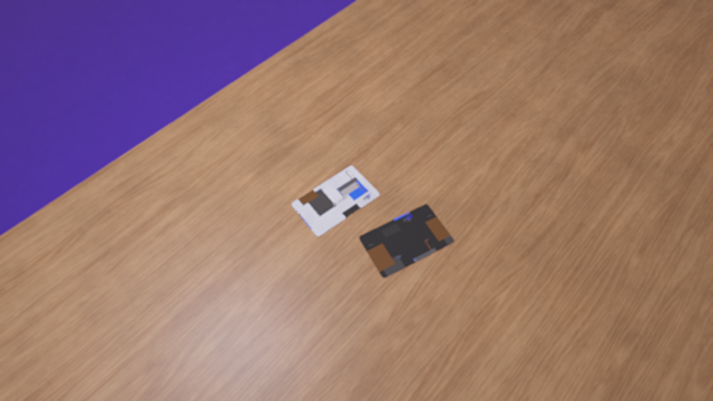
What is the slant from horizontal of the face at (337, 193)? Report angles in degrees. 0
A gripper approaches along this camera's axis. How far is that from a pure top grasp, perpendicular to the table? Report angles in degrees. 33
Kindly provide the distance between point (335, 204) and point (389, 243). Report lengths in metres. 0.076
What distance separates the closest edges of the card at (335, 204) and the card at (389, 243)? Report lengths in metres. 0.027
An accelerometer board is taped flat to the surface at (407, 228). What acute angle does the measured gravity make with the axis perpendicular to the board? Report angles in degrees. 0
